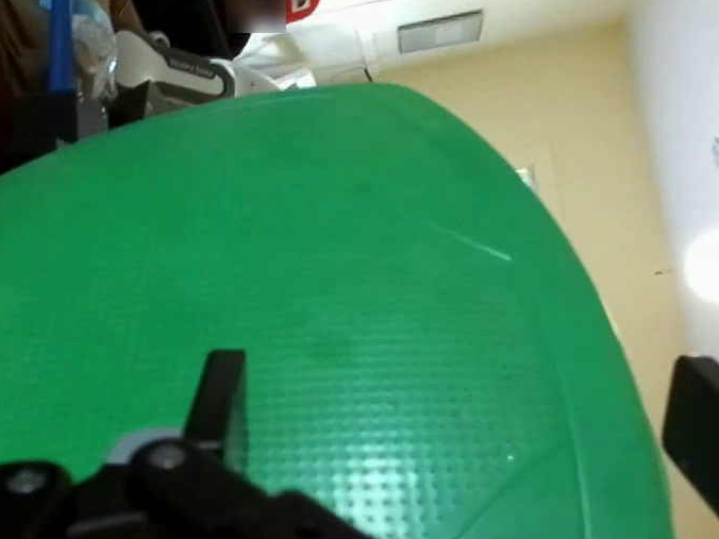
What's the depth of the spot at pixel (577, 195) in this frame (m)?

4.61

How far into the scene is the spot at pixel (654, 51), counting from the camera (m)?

4.10

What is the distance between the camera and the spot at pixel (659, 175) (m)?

4.31

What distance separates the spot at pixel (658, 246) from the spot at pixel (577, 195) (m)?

0.53

